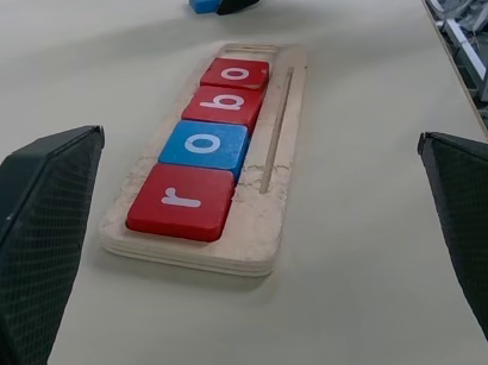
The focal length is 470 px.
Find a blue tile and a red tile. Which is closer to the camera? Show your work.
Blue tile: at (199, 144), depth: about 17.5 cm
Red tile: at (183, 202), depth: about 14.9 cm
Compare the depths: 14.9 < 17.5
Closer: red tile
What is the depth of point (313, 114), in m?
0.217
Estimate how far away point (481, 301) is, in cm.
7.8
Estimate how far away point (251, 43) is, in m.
0.285
